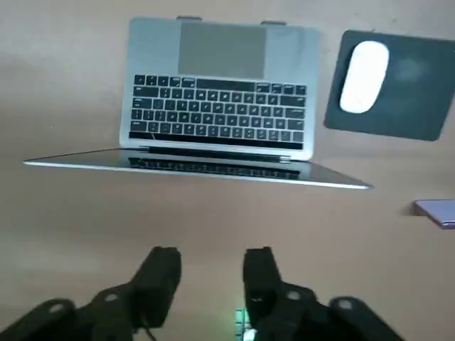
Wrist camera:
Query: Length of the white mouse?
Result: approximately 11.9 cm
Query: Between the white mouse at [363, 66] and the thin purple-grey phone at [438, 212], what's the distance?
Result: approximately 29.7 cm
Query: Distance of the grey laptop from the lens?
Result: approximately 44.4 cm
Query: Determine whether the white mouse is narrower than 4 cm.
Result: no
